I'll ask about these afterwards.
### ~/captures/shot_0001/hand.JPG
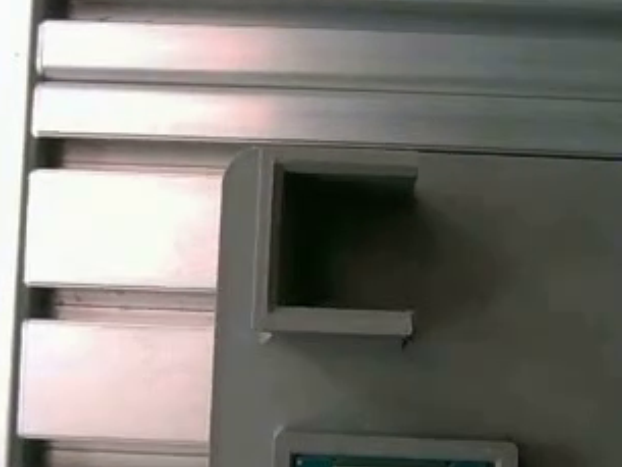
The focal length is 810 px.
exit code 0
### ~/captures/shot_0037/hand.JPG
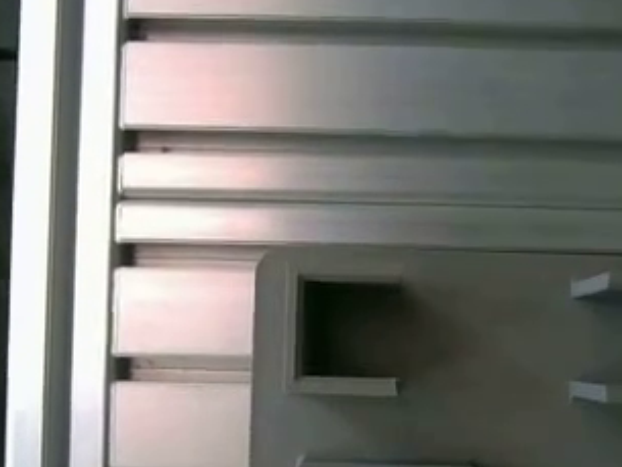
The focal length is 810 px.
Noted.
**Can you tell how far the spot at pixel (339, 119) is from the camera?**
29.0 cm

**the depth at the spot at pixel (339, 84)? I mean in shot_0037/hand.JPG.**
29.1 cm

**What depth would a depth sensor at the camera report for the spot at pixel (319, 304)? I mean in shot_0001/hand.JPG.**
20.1 cm

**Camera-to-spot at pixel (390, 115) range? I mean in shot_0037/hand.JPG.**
28.9 cm

